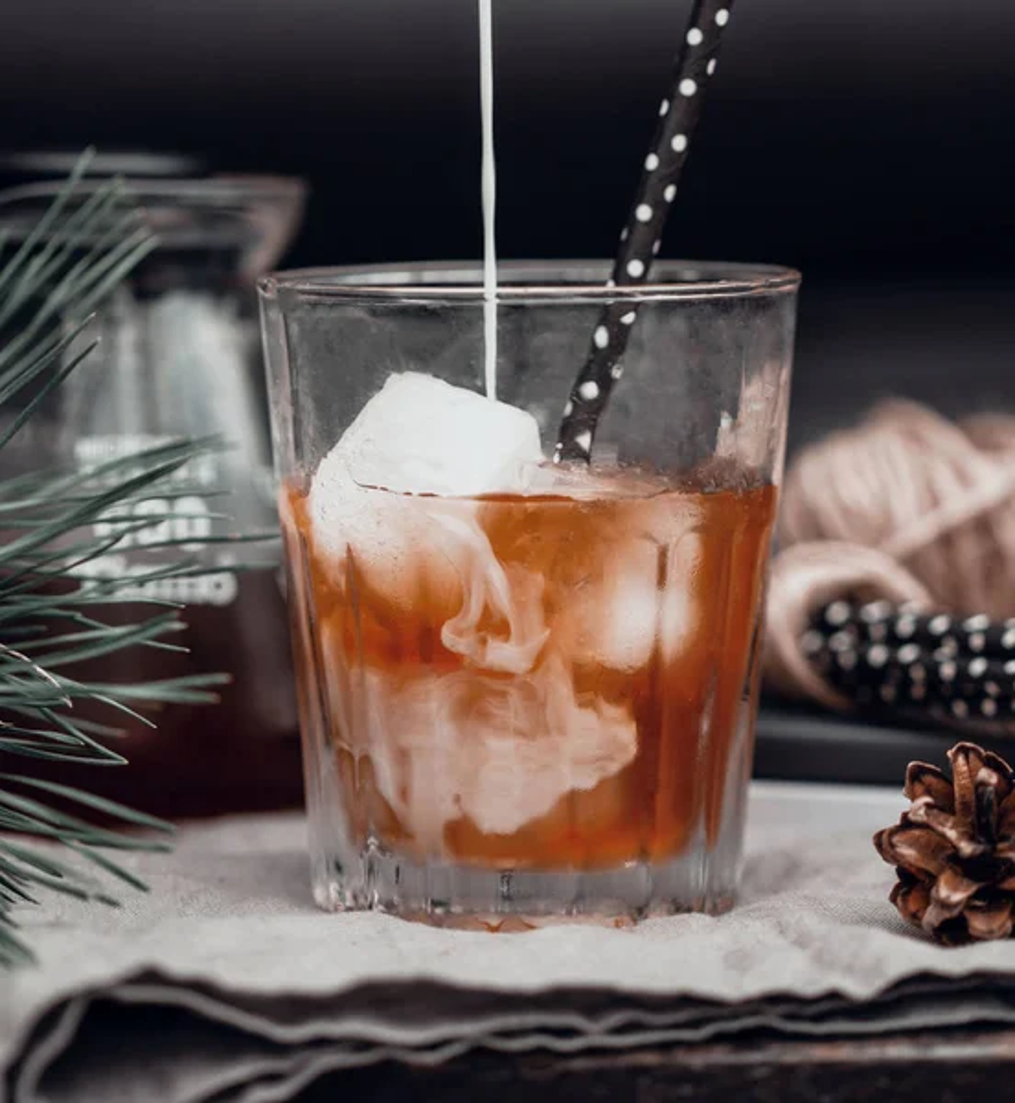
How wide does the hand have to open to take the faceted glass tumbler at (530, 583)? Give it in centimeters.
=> Approximately 7 centimeters.
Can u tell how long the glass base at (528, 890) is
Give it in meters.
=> It measures roughly 0.06 meters.
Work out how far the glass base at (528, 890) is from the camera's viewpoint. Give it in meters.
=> Its depth is about 0.40 meters.
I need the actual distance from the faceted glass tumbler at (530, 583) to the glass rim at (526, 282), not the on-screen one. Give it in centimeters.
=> It comes to 8 centimeters.
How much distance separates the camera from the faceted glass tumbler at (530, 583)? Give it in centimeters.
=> About 39 centimeters from the camera.
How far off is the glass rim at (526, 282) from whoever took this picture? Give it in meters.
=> The camera is 0.45 meters from the glass rim at (526, 282).
